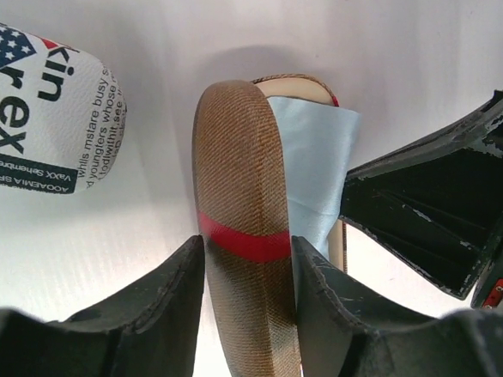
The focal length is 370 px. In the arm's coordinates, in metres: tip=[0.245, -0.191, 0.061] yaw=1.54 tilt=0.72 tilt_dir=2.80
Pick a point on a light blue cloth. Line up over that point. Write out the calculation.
Light blue cloth: pixel (318, 125)
Going straight down, the gripper lands at: (246, 244)
Offset right in the image ≈ 0.043 m
Offset up in the image ≈ 0.046 m
Image right, in the arm's axes = (cos(yaw), sin(yaw)) = (cos(1.54), sin(1.54)) = (0.031, 1.000)
Image up, in the arm's axes = (-sin(yaw), cos(yaw)) = (-1.000, 0.031)
Move = offset right · image right + offset up · image up = 0.043 · (0.031, 1.000) + 0.046 · (-1.000, 0.031) = (-0.045, 0.044) m
Target = tip + move = (0.245, -0.191) + (-0.045, 0.044) = (0.200, -0.147) m
Length of the move = √((-0.045)² + 0.044²) = 0.063 m
Already lined up (within 0.02 m)? 0.063 ≥ 0.02, so no
